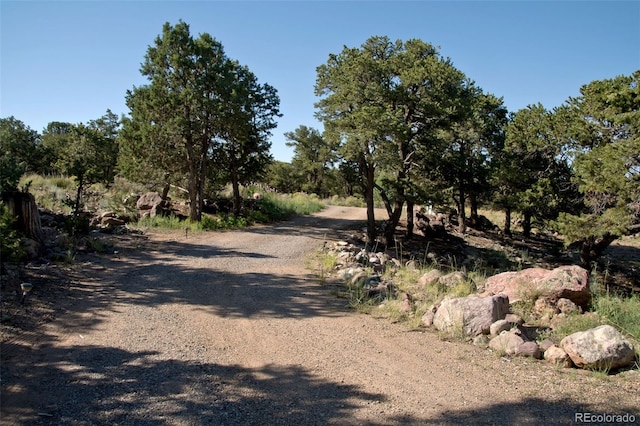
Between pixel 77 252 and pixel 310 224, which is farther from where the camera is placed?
pixel 310 224

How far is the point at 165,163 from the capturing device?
15.5 m

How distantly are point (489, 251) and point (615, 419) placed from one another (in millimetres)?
17101

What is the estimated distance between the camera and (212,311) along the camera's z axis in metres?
6.52

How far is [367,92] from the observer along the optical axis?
12961 millimetres

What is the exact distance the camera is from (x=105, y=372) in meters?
4.30

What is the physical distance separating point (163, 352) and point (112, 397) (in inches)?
41.9

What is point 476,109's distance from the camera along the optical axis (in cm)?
1808

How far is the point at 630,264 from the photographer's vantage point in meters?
19.8

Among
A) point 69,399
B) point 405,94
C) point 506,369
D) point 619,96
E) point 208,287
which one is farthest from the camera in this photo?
point 405,94

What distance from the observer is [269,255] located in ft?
37.9

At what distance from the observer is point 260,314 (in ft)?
21.4

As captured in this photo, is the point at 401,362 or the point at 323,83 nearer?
the point at 401,362

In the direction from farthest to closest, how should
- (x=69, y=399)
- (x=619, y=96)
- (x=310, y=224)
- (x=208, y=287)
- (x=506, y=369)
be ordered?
(x=310, y=224)
(x=619, y=96)
(x=208, y=287)
(x=506, y=369)
(x=69, y=399)

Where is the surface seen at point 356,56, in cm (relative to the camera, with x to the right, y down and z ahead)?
(129, -553, 1380)

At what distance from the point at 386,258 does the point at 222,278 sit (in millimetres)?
5722

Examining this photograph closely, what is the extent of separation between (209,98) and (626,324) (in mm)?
14392

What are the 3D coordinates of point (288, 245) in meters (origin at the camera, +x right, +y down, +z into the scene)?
(-1.08, 1.12, 13.44)

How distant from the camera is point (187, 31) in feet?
48.3

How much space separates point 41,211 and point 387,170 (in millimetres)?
11888

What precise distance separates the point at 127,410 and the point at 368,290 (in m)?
4.97

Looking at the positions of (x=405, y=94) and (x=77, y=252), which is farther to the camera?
(x=405, y=94)

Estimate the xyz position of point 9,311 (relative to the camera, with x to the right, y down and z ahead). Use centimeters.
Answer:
(-439, 139, 552)
